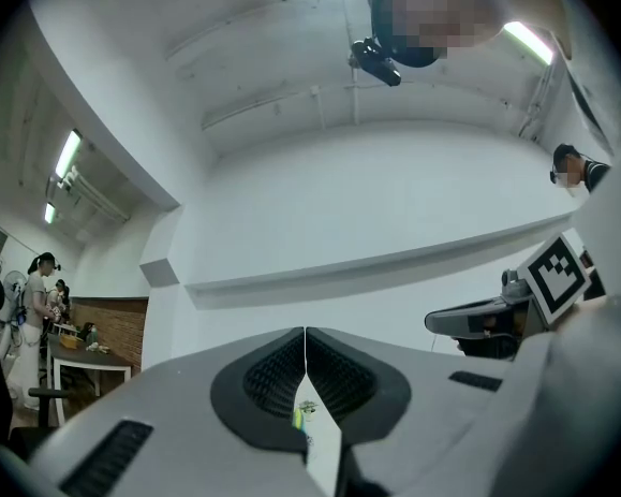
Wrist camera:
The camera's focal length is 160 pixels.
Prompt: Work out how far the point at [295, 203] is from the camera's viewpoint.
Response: 1120 millimeters

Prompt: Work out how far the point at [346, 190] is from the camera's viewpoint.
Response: 1092 millimeters

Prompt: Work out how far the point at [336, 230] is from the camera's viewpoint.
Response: 958 millimeters

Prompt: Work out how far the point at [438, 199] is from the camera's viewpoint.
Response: 931 millimeters

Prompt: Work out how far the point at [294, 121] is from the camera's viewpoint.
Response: 1564 millimeters

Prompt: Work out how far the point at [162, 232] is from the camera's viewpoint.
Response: 1030 millimeters

